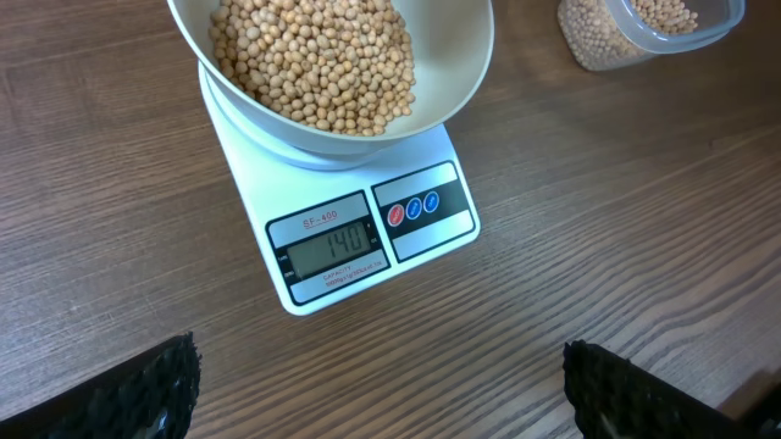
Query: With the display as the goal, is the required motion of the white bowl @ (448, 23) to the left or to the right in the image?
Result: left
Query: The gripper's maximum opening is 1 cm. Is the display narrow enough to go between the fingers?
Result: no
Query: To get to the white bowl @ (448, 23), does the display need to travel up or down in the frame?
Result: up
